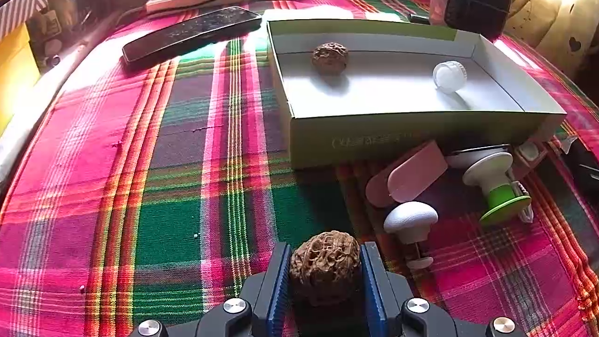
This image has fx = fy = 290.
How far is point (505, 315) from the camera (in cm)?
11.4
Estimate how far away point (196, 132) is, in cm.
17.8
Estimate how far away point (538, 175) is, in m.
0.181
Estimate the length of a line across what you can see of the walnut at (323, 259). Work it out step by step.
Actual size ~ 2.9 cm
Edges: (322, 232), (326, 304)
Size in pixels = sqrt((326 - 322)**2 + (304 - 232)**2) = 72 px
